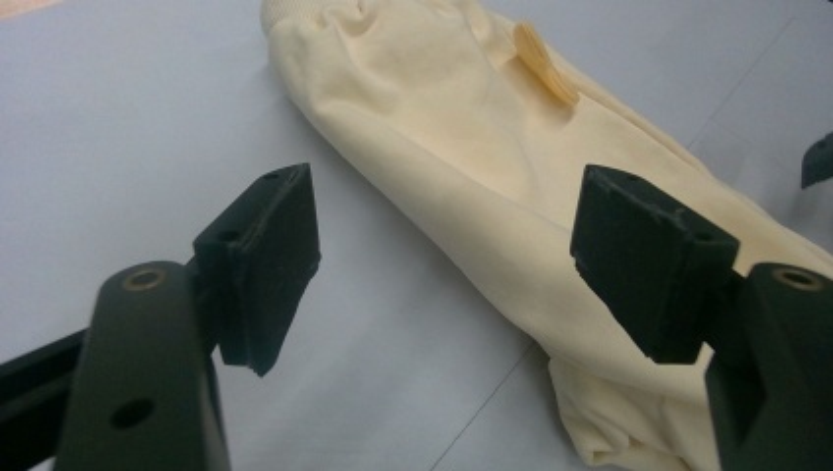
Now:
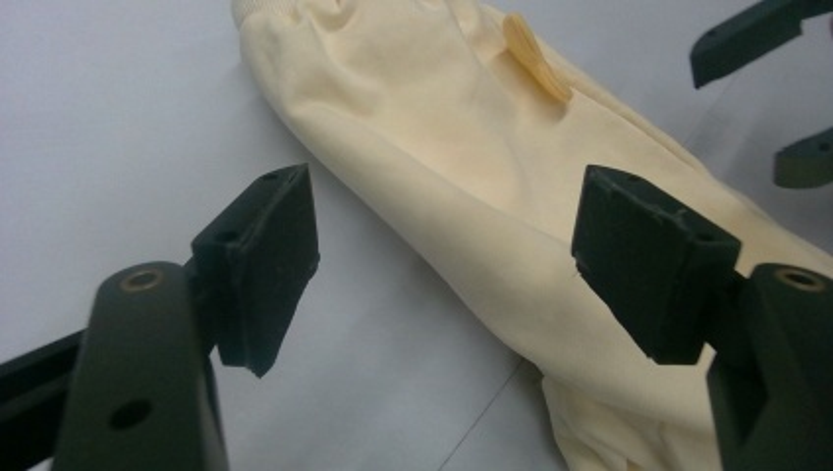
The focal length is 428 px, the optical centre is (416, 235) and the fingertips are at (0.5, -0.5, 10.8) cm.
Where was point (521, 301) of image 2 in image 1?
[532, 284]
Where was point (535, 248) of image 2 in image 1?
[545, 237]
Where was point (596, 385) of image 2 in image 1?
[600, 362]
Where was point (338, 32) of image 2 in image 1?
[361, 37]
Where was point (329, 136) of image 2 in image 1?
[351, 131]
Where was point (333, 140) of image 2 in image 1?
[355, 135]
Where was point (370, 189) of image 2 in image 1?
[389, 179]
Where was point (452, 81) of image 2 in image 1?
[466, 84]
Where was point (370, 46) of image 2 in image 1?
[389, 50]
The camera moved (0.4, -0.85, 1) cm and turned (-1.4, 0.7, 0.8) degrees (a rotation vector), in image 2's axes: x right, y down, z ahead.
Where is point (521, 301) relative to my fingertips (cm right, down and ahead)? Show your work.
Match in image 1: (532, 284)
Lens distortion: small
With the camera's turn undone = (532, 284) rotated by (1.4, -0.7, -0.8) degrees = (527, 272)
Disparity in y = 272 - 301 = -29 px
Pixels from centre = 272 - 235 = 37 px
Depth = (focal length * move down - pixels from centre * move ahead) / disparity = (428 * (-0.85) - 37 * 1) / (-29) = (-363.8 - 37) / (-29) = -400.8 / (-29) = 13.8 cm
Right of the camera = (x - centre x) * depth / focal length = (521 - 416) * 13.8 / 428 = 3.4 cm
Down from the camera = (y - centre y) * depth / focal length = (301 - 235) * 13.8 / 428 = 2.1 cm
Offset = (right, down, depth) - fingertips = (3.4, 2.1, 13.8) - (0.5, -0.5, 10.8) = (2.9, 2.6, 3.0) cm
Would closing now pinch that exact spot? no
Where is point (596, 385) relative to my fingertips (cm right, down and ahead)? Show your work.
Match in image 1: (600, 362)
Lens distortion: small
With the camera's turn undone = (600, 362) rotated by (1.4, -0.7, -0.8) degrees = (594, 348)
Disparity in y = 348 - 385 = -37 px
Pixels from centre = 348 - 235 = 113 px
Depth = (focal length * move down - pixels from centre * move ahead) / disparity = (428 * (-0.85) - 113 * 1) / (-37) = (-363.8 - 113) / (-37) = -476.8 / (-37) = 12.9 cm
Right of the camera = (x - centre x) * depth / focal length = (596 - 416) * 12.9 / 428 = 5.4 cm
Down from the camera = (y - centre y) * depth / focal length = (385 - 235) * 12.9 / 428 = 4.5 cm
Offset = (right, down, depth) - fingertips = (5.4, 4.5, 12.9) - (0.5, -0.5, 10.8) = (4.9, 5.0, 2.1) cm
Would closing now pinch that exact spot? no
